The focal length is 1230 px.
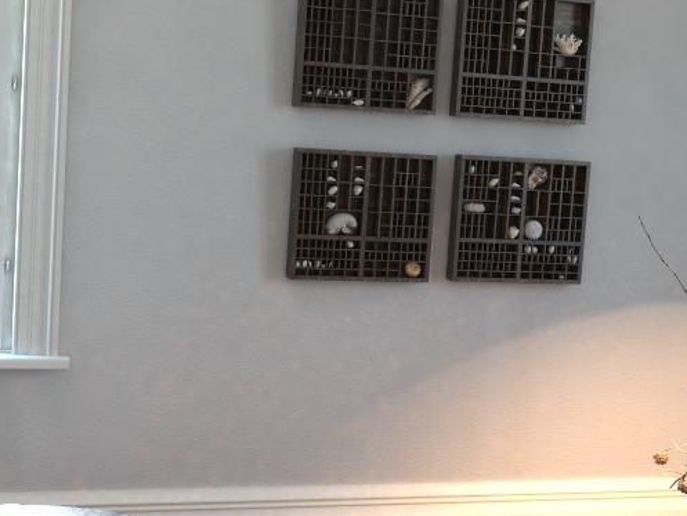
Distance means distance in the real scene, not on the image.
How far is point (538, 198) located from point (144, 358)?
139 centimetres

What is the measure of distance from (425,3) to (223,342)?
4.11ft

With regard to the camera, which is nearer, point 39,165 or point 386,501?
point 39,165

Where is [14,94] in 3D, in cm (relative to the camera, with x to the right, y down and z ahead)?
(-99, -49, 367)

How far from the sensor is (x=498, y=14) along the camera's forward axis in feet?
13.1

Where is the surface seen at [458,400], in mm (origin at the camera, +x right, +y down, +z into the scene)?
(382, 475, 4123)

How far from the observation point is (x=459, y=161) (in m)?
3.99

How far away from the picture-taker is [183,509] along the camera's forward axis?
384cm

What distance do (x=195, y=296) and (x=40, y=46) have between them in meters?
0.90

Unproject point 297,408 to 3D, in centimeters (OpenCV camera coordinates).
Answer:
(-15, 48, 396)

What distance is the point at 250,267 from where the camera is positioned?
387cm

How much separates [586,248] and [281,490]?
4.34 feet

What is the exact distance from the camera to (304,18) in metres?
3.79

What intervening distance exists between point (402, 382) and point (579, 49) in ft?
4.15

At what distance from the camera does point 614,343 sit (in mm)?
4284

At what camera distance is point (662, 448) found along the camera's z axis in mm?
4374

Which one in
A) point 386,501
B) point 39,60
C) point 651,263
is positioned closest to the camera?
point 39,60

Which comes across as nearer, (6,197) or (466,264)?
(6,197)

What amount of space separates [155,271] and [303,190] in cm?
53

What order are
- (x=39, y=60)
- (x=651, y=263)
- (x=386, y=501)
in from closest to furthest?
(x=39, y=60) < (x=386, y=501) < (x=651, y=263)

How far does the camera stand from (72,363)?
12.2 ft

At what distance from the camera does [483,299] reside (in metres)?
4.12

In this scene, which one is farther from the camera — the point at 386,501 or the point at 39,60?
the point at 386,501
